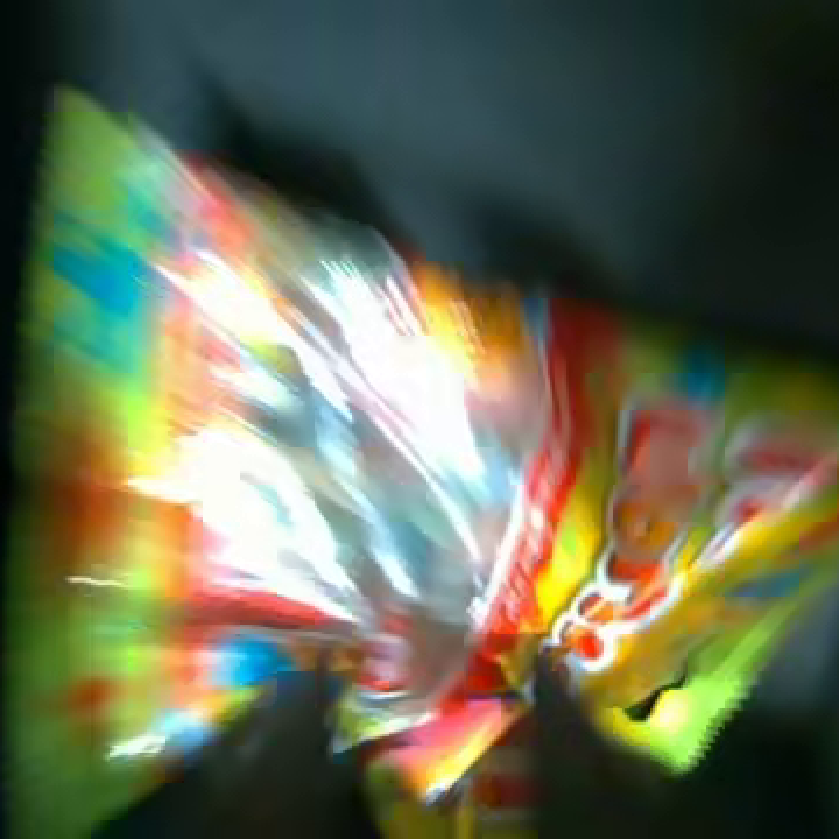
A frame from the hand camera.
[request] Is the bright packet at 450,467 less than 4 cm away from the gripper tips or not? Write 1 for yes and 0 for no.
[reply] 0
